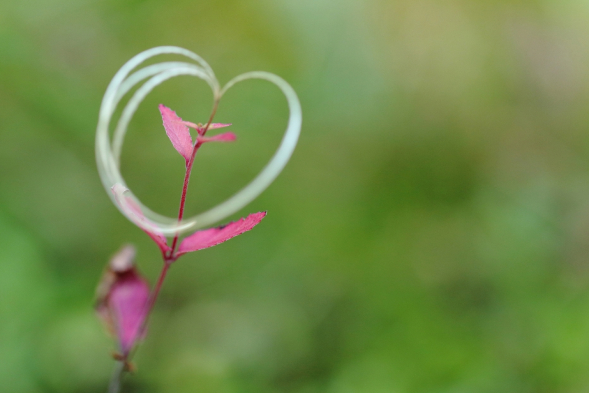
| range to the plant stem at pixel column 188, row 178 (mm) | 73 |
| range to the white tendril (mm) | 81 |
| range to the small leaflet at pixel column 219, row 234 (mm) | 79 |
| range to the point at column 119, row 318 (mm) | 88 |
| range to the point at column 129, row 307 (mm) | 88 |
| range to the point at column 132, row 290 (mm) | 90 |
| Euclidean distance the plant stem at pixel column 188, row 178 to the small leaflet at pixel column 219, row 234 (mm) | 9 |
